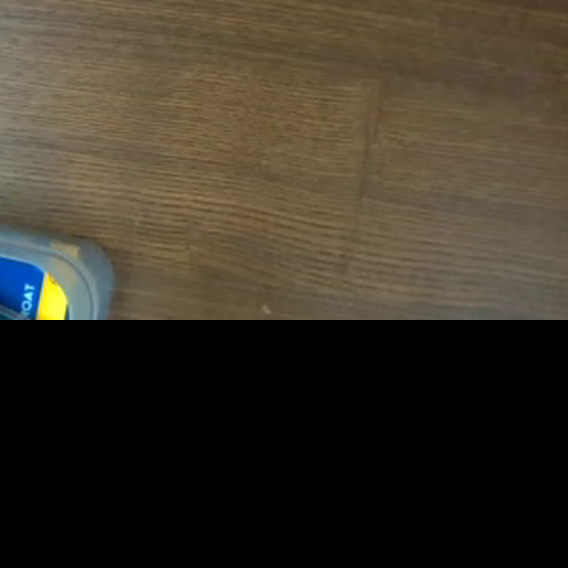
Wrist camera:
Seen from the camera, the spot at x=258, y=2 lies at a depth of 0.29 m.
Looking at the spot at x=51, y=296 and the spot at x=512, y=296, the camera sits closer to the spot at x=51, y=296.
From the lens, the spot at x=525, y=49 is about 0.30 m away.
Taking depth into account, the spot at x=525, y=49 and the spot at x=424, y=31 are 0.05 m apart.
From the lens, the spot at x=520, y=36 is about 0.30 m away.
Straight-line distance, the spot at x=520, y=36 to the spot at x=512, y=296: 0.12 m.
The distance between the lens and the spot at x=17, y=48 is 0.28 m.
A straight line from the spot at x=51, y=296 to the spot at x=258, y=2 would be 0.16 m long.
